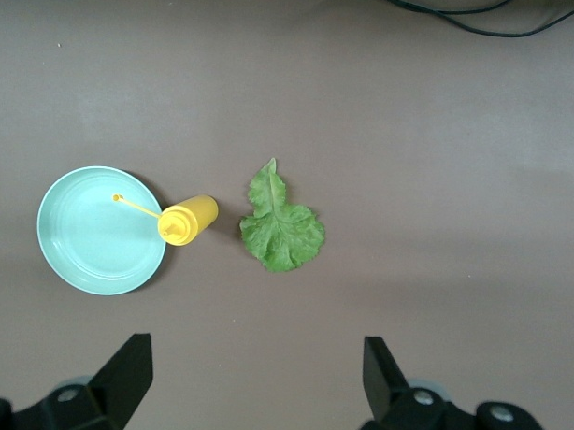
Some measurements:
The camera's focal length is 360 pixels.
pixel of the mint-green plate ... (x=87, y=240)
depth at the yellow squeeze bottle (cm) ... 41.6
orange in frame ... no
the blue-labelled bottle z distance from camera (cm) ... can't see any blue-labelled bottle
depth at point (x=534, y=285) (cm) ... 56.8
pixel of the green lettuce leaf ... (x=280, y=228)
